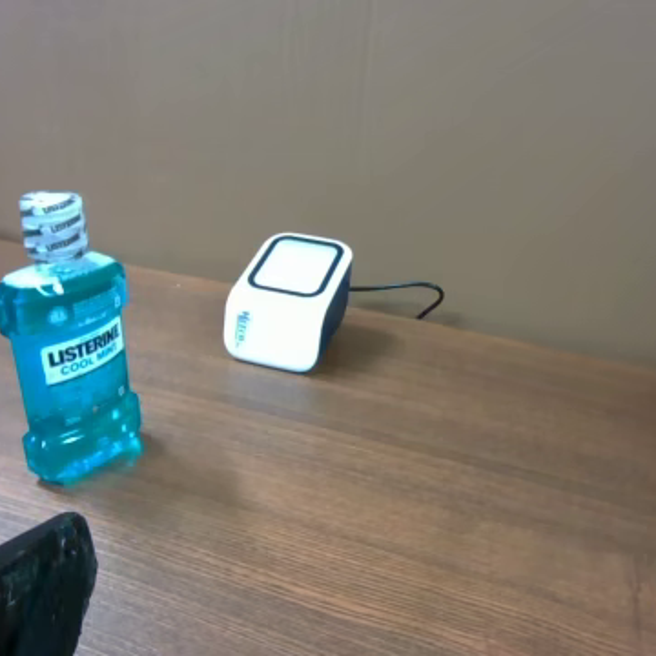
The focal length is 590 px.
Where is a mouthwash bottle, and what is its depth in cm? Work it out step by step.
Location: (62, 297)
Edges: (45, 192), (85, 474)
Span in the image = √((85 − 45)² + (474 − 192)²) = 285 px
True span ≈ 17.2 cm
Depth = focal length × true span ÷ span in the image = 590 × 17.2 ÷ 285 = 35.6 cm
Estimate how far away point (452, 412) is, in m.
0.488
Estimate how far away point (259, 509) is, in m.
0.365
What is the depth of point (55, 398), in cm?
34.4
